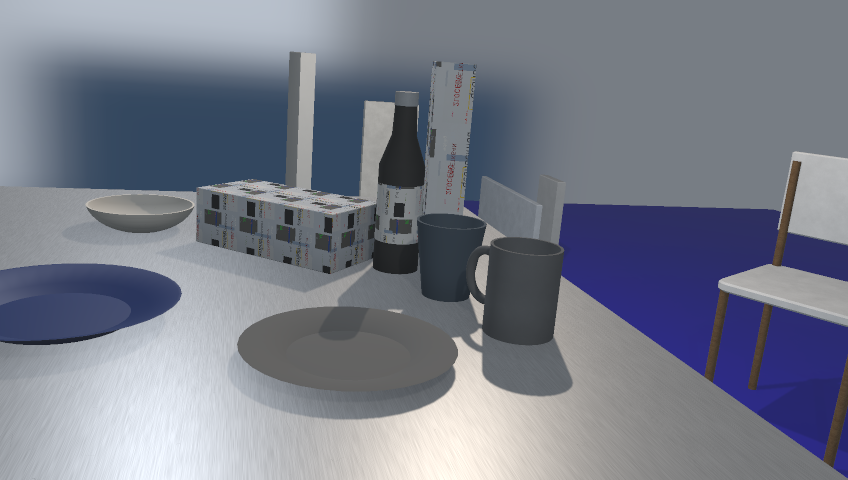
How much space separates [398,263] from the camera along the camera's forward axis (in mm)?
937

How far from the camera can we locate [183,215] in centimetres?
104.6

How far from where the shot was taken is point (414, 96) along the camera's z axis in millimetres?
904

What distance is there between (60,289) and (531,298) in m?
0.49

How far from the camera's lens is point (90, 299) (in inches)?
29.67

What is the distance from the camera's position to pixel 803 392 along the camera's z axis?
8.534 feet

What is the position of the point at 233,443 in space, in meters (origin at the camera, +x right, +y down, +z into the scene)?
(-0.134, 0.143, 0.510)

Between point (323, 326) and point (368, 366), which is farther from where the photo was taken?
point (323, 326)

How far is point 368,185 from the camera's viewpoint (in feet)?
13.36

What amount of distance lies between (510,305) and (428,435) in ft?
0.72

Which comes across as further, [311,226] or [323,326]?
[311,226]

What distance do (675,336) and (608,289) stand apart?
2.077ft

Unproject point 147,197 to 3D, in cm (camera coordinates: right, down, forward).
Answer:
(-43.1, -6.6, 113.0)

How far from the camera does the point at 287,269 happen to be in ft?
3.03

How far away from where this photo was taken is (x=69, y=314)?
709mm

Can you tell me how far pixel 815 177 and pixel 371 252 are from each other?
1.94 metres

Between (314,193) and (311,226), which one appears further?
(314,193)
